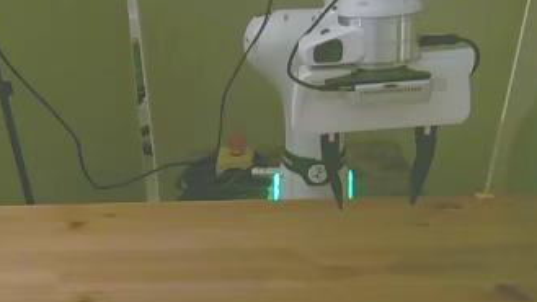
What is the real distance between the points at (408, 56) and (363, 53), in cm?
4.8
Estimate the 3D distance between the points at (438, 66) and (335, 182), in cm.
16.7
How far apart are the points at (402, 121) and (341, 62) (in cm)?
10.1
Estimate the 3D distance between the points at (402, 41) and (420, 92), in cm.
6.9
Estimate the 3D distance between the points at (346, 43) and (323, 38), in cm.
3.5
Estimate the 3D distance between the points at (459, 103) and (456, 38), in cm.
6.8
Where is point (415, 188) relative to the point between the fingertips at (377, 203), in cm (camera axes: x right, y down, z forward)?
3.8, -1.6, -2.3
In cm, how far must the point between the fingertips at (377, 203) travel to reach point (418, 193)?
4.9
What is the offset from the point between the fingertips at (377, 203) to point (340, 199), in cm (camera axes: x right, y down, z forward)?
-4.8, -0.3, -1.2
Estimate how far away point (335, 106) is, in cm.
70.0
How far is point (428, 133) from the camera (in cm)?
71.6
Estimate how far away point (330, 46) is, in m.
0.657
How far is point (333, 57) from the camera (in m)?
0.662
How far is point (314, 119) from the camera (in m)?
0.708
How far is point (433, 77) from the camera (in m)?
0.683
